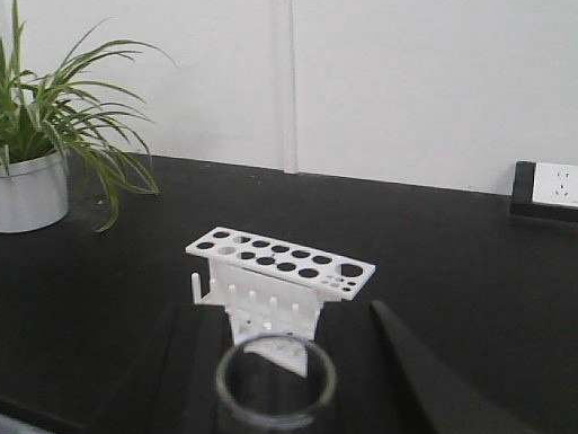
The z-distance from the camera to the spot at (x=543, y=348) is 640 mm.
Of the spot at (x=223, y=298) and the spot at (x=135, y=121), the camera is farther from the spot at (x=135, y=121).
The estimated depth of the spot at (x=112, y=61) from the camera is 1256 mm.
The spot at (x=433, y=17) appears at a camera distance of 960 mm.
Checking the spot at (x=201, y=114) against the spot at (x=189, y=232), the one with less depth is the spot at (x=189, y=232).
